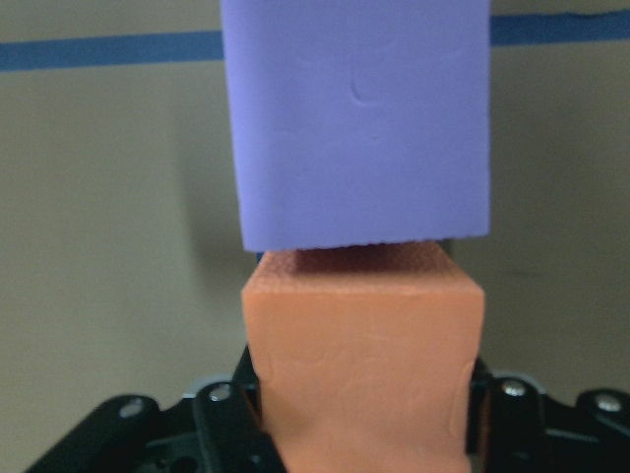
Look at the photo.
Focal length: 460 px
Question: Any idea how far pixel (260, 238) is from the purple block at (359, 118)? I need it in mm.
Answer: 34 mm

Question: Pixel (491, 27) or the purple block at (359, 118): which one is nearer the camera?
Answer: The purple block at (359, 118)

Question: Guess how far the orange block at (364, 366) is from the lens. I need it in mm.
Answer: 114 mm

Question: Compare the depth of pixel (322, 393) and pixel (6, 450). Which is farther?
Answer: Pixel (6, 450)

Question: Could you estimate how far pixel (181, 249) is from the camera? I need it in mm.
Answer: 175 mm

